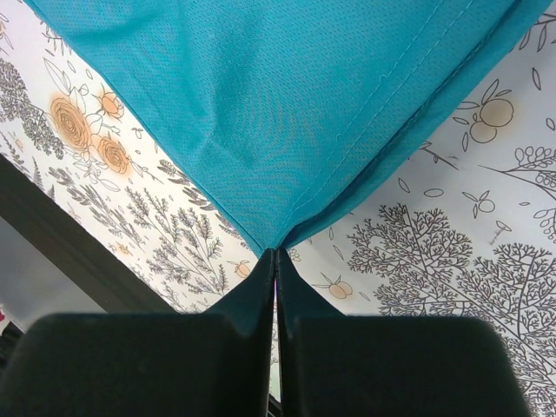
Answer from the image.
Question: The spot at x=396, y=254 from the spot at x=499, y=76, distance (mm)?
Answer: about 86 millimetres

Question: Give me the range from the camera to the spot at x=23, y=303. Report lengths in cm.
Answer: about 57.0 centimetres

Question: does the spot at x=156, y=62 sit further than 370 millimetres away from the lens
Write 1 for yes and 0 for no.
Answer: 0

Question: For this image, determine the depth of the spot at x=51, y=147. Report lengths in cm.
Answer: about 27.0 centimetres

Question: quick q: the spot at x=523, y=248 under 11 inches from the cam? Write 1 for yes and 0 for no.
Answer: 1

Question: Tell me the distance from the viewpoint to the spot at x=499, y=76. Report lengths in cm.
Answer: about 11.1 centimetres

